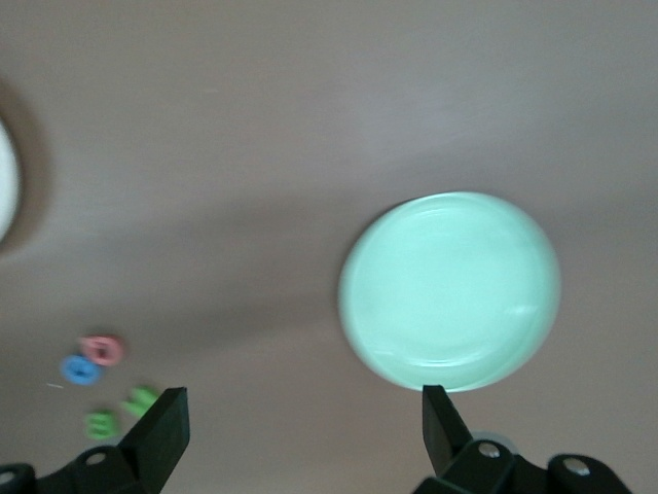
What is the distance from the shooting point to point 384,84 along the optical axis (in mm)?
363

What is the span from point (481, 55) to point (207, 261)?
32.3 centimetres

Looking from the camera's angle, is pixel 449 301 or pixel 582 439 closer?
pixel 449 301

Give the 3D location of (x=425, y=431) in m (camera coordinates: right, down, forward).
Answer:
(0.034, 0.066, 0.142)

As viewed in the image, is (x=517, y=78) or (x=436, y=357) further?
(x=436, y=357)

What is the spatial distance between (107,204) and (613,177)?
48.8cm

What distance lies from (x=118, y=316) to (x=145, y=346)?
41 mm

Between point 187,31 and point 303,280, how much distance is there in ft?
0.830

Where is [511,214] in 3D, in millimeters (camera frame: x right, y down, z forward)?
(165, -31, 363)

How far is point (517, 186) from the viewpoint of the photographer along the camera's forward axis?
37.9 centimetres

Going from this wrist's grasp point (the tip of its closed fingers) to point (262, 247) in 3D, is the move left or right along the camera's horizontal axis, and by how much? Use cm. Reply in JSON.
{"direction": "left", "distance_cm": 5.7}

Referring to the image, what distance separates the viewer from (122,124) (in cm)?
37.2

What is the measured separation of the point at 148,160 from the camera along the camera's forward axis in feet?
1.240

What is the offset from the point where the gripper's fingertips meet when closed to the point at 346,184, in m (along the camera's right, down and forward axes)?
(0.026, -0.121, 0.217)

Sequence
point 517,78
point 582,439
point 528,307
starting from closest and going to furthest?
point 517,78
point 528,307
point 582,439

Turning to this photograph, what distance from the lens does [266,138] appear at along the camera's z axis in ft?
1.224

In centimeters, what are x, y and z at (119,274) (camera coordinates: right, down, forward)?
(-21.4, 2.6, 39.9)

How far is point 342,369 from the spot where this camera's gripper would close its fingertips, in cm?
26.3

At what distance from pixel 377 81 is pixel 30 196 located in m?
0.352

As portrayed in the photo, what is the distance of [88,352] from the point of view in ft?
1.351

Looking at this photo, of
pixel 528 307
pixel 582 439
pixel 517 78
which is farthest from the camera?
pixel 582 439

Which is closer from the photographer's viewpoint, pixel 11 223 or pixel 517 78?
pixel 517 78

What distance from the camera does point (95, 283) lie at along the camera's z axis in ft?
1.317

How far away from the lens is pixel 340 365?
0.416m

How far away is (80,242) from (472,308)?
0.397m

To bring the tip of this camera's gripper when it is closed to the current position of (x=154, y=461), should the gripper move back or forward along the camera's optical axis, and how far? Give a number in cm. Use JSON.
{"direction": "back", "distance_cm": 4.4}

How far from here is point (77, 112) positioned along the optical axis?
37.0cm
